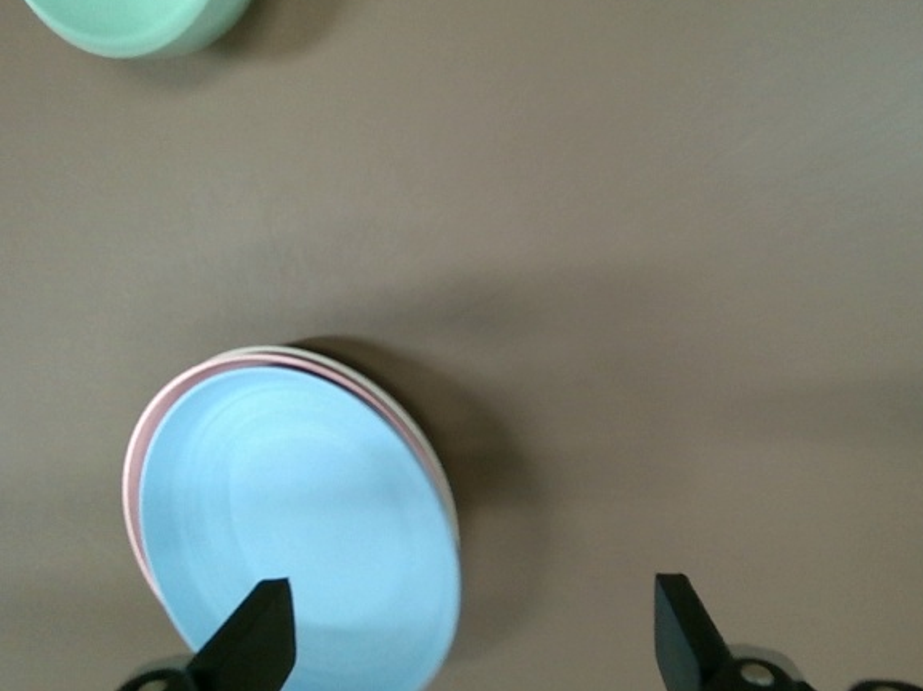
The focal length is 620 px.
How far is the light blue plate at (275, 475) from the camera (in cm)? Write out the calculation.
Physical size ≈ 18.5 cm
Opposite edges: (157, 431), (446, 654)
Size in pixels = √((446 − 157)² + (654 − 431)²) = 365 px
Depth = focal length × physical size ÷ size in pixels = 620 × 18.5 ÷ 365 = 31.4 cm
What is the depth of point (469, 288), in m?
0.315
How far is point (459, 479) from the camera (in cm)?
33.4
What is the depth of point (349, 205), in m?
0.318
